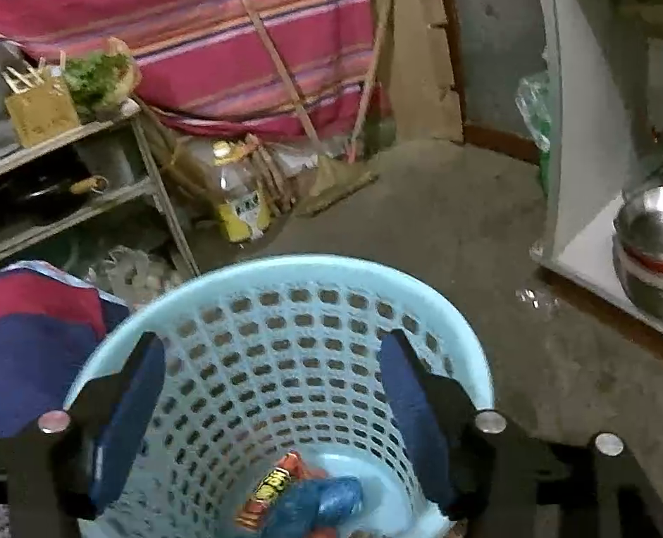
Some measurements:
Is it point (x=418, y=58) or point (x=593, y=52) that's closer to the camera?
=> point (x=593, y=52)
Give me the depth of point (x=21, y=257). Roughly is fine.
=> about 911 millimetres
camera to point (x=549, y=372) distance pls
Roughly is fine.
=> about 776 millimetres
